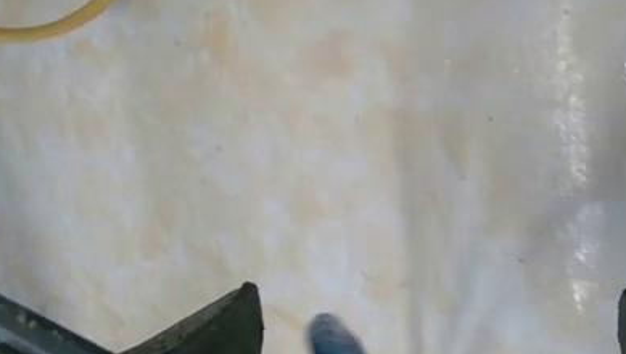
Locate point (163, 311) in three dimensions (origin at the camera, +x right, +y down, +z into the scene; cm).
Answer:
(-7.4, 6.9, 37.5)

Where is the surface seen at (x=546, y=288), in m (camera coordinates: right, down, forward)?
(0.063, 0.030, 0.181)

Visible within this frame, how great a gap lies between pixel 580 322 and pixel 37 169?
366 millimetres

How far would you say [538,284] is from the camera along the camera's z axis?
18.3 cm

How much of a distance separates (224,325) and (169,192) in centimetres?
21.1

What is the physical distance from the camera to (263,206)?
0.912 ft

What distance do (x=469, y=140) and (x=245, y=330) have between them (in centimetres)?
8.4

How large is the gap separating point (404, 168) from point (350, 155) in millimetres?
24

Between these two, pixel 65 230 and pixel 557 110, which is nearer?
pixel 557 110

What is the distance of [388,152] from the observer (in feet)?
0.707

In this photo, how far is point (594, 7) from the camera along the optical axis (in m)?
0.151

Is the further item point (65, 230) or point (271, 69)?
point (65, 230)

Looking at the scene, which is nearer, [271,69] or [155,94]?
[271,69]

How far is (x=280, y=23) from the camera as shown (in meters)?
0.240

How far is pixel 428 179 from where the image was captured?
205 millimetres

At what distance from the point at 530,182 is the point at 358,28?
0.237 ft

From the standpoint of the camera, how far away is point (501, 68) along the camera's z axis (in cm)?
17.5

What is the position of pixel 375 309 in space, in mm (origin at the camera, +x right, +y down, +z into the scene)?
(22, 46, 241)

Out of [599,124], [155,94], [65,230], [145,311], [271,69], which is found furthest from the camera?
[65,230]

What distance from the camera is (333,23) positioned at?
0.220m

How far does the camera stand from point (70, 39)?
37.0 cm

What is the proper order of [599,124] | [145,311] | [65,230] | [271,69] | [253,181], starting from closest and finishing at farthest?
[599,124]
[271,69]
[253,181]
[145,311]
[65,230]

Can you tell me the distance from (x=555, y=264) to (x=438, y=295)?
0.048 meters
